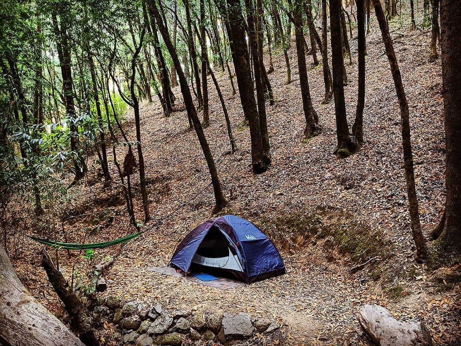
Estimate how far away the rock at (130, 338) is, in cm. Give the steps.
Opposite edges: (122, 337), (138, 337)
Real size ≈ 27.2 cm
Size in pixels = 138 − 122 = 16 px
Focal length ≈ 300 px
Distance from the camera = focal length × real size / size in pixels = 300 × 27.2 / 16 = 510.0 cm
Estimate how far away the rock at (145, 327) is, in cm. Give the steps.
Opposite edges: (148, 319), (140, 333)
Real size ≈ 28.6 cm
Size in pixels = √((148 − 140)² + (333 − 319)²) = 16 px
Distance from the camera = focal length × real size / size in pixels = 300 × 28.6 / 16 = 536.2 cm
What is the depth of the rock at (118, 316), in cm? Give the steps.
Opposite edges: (119, 308), (116, 323)
Real size ≈ 30.4 cm
Size in pixels = √((119 − 116)² + (323 − 308)²) = 15 px
Distance from the camera = focal length × real size / size in pixels = 300 × 30.4 / 15 = 608.0 cm
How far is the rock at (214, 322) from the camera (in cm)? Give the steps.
Opposite edges: (216, 313), (216, 331)
Real size ≈ 29.4 cm
Size in pixels = 331 − 313 = 18 px
Distance from the camera = focal length × real size / size in pixels = 300 × 29.4 / 18 = 490.0 cm
